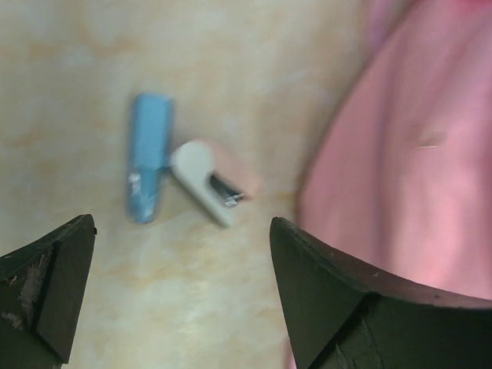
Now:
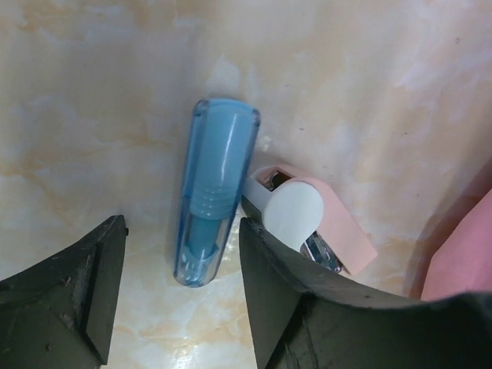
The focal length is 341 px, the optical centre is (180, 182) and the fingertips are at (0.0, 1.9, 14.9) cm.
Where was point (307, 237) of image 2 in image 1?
[206, 174]
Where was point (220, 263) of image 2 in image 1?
[160, 205]
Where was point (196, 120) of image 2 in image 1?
[136, 111]
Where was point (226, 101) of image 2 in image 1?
[153, 95]
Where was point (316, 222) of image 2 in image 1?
[210, 158]
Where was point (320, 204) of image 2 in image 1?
[210, 151]
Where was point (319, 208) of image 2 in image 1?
[210, 154]
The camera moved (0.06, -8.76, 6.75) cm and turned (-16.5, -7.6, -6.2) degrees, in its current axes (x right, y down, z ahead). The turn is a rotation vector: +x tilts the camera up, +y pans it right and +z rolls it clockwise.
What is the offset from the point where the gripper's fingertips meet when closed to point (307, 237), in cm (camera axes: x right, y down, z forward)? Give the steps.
Same point in image 1: (206, 174)
Lens distortion: small
Corrected for the turn = (206, 174) rotated by (16.5, 7.6, 6.2) degrees = (261, 77)
Disparity in y = 77 − 237 = -160 px
Pixels from centre = 77 − 182 = -105 px
Depth = (focal length × move down − pixels from centre × move ahead) ÷ disparity = (341 × (-8.76) − (-105) × 6.75) ÷ (-160) = (-2987.16 − (-708.75)) ÷ (-160) = -2278.41 ÷ (-160) = 14.2 cm
Right of the camera = (x − centre x) × depth ÷ focal length = (307 − 180) × 14.2 ÷ 341 = 5.3 cm
Down from the camera = (y − centre y) × depth ÷ focal length = (237 − 182) × 14.2 ÷ 341 = 2.3 cm
From the fingertips = (right, down, depth) − fingertips = (5.3, 2.3, 14.2) − (0.0, 1.9, 14.9) = (5.3, 0.4, -0.7) cm
Would closing now pinch that exact spot? no
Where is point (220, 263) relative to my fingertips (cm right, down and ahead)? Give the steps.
Same point in image 1: (160, 205)
Lens distortion: small
Corrected for the turn = (160, 205) rotated by (16.5, 7.6, 6.2) degrees = (209, 106)
Disparity in y = 106 − 263 = -157 px
Pixels from centre = 106 − 182 = -76 px
Depth = (focal length × move down − pixels from centre × move ahead) ÷ disparity = (341 × (-8.76) − (-76) × 6.75) ÷ (-157) = (-2987.16 − (-513)) ÷ (-157) = -2474.16 ÷ (-157) = 15.8 cm
Right of the camera = (x − centre x) × depth ÷ focal length = (220 − 180) × 15.8 ÷ 341 = 1.9 cm
Down from the camera = (y − centre y) × depth ÷ focal length = (263 − 182) × 15.8 ÷ 341 = 3.8 cm
From the fingertips = (right, down, depth) − fingertips = (1.9, 3.8, 15.8) − (0.0, 1.9, 14.9) = (1.9, 1.9, 0.9) cm
Would closing now pinch that exact spot? no
